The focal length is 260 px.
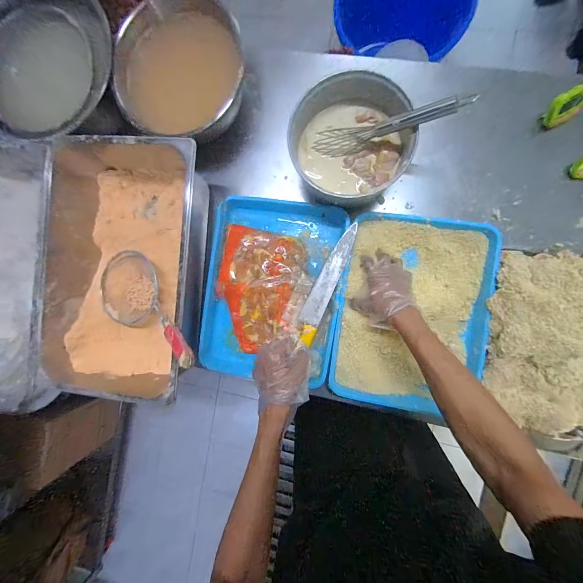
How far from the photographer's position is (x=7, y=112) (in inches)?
24.89

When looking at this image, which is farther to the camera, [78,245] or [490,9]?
[490,9]

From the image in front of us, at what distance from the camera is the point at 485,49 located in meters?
1.12

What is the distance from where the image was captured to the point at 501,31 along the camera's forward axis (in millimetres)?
1151

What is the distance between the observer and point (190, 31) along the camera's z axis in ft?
1.73

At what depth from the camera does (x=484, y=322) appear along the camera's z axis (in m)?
0.54

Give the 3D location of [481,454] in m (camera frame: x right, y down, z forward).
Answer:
(0.246, 0.211, 0.342)

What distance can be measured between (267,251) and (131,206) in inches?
14.77

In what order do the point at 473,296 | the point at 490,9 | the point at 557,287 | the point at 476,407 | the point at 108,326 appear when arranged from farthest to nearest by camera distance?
the point at 490,9 → the point at 108,326 → the point at 473,296 → the point at 557,287 → the point at 476,407

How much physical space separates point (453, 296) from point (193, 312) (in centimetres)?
57.9

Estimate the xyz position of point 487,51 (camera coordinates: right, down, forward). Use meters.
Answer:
(0.827, -1.010, 1.109)

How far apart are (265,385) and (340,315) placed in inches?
8.96

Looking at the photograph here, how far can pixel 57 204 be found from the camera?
21.91 inches

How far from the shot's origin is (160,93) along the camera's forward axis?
1.786ft

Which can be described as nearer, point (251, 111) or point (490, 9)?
point (251, 111)

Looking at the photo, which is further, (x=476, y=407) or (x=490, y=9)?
(x=490, y=9)

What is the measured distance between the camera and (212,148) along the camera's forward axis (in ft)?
2.03

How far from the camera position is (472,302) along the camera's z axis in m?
0.57

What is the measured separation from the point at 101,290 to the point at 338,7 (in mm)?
1257

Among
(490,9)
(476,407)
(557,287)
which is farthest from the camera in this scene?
(490,9)

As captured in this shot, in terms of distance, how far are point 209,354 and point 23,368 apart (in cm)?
38.9

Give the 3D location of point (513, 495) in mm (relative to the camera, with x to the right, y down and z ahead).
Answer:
(258, 237, 306)

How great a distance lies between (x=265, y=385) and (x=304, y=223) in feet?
1.20
